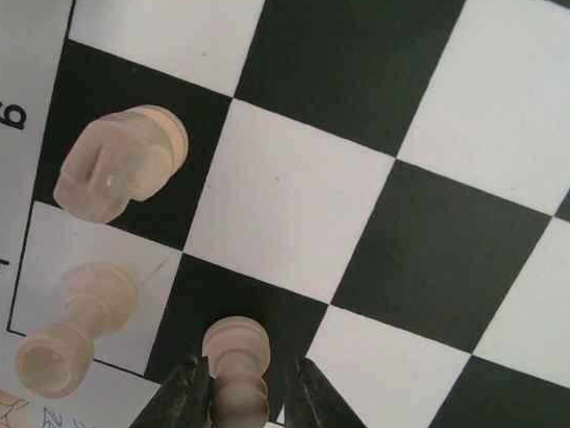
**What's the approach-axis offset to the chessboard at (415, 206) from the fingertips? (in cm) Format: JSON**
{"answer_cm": 2.0}

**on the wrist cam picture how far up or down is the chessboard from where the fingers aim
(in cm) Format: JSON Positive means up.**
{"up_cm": 3.2}

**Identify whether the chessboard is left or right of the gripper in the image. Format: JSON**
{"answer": "right"}

